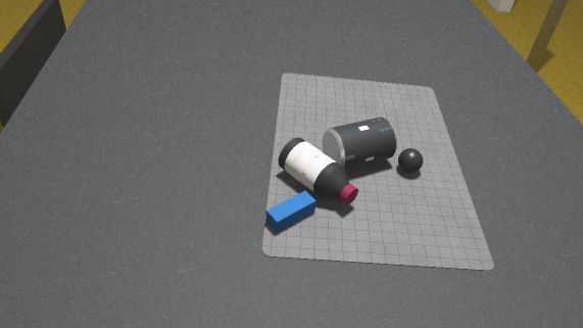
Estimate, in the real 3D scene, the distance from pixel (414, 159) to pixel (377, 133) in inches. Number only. 3
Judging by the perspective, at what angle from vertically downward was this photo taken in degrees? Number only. 48
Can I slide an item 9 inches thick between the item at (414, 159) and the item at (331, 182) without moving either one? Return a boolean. false
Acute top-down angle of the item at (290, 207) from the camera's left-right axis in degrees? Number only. 38
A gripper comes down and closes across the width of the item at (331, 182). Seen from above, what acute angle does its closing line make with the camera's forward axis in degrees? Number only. 46
